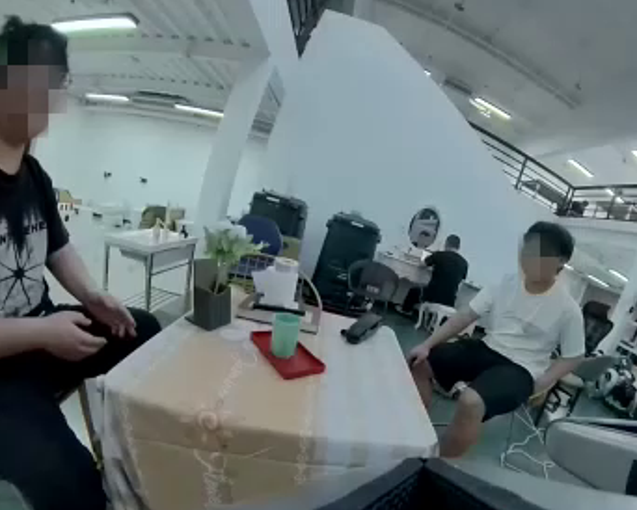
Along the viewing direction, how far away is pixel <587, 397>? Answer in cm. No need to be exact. 205
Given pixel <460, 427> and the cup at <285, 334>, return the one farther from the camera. pixel <460, 427>
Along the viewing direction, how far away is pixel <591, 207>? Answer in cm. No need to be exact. 417
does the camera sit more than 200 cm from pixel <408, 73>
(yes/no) yes
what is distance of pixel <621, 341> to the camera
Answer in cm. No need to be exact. 254
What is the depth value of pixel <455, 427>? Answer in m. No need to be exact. 0.83
